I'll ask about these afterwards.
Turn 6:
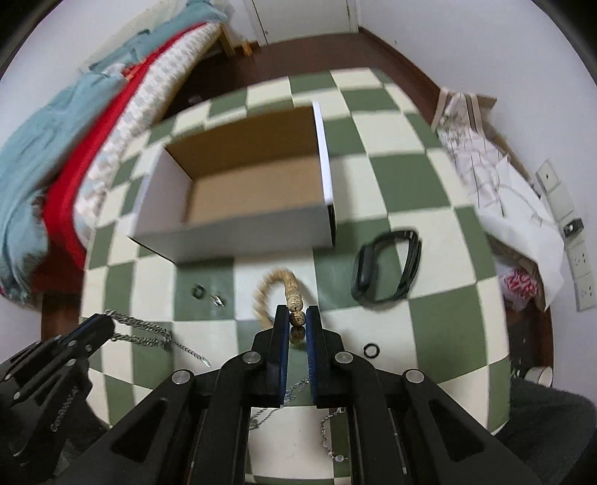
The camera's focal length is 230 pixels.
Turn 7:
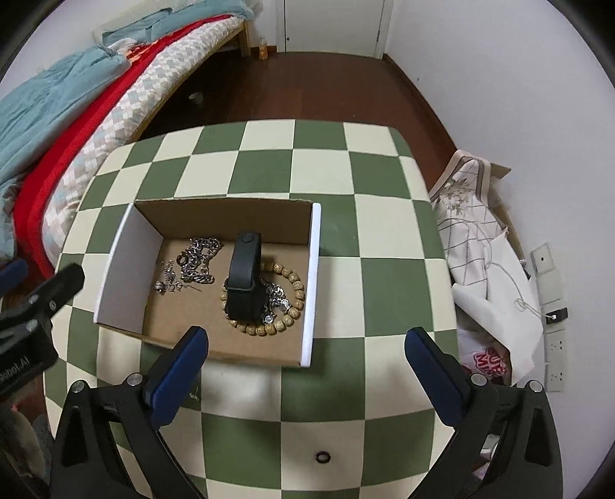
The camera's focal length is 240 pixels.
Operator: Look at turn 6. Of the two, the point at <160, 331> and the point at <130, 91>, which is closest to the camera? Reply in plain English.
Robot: Of the point at <160, 331> and the point at <130, 91>, the lower depth value goes to the point at <160, 331>.
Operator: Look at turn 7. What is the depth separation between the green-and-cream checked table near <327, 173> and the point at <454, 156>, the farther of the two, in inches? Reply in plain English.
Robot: Along the viewing axis, the point at <454, 156> lies beyond the green-and-cream checked table near <327, 173> by 9.4 inches.
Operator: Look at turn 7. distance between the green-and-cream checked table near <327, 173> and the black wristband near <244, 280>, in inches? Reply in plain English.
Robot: Taking depth into account, the green-and-cream checked table near <327, 173> and the black wristband near <244, 280> are 7.2 inches apart.
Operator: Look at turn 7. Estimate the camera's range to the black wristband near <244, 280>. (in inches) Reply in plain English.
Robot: In camera coordinates, the black wristband near <244, 280> has a depth of 6.9 inches.
